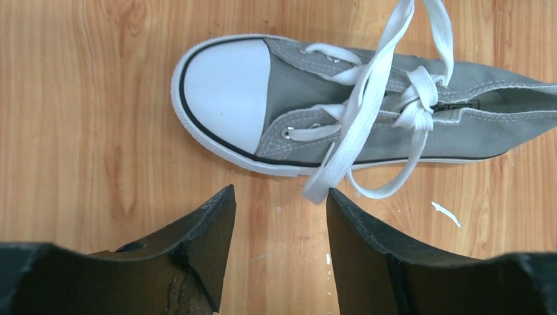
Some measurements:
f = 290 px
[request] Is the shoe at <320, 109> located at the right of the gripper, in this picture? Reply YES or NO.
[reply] YES
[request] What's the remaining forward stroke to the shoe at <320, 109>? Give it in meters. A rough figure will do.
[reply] Roughly 0.04 m ahead of the tips.
